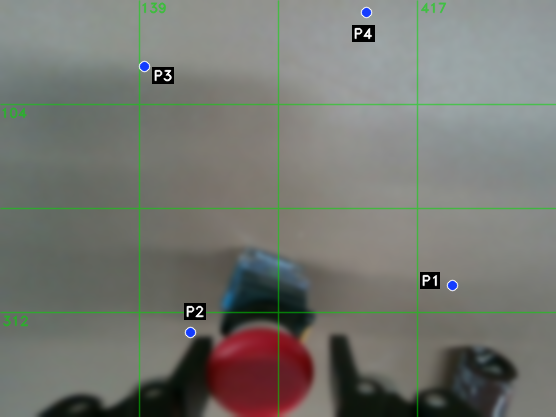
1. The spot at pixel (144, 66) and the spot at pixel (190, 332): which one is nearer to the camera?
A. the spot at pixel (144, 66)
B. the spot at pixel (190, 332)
A
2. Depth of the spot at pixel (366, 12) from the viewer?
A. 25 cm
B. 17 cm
B
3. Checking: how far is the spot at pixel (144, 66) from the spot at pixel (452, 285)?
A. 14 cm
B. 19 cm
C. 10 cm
B
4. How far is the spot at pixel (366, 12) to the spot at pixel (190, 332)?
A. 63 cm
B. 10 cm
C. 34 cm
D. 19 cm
D
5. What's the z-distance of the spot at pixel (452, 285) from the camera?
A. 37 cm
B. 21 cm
B
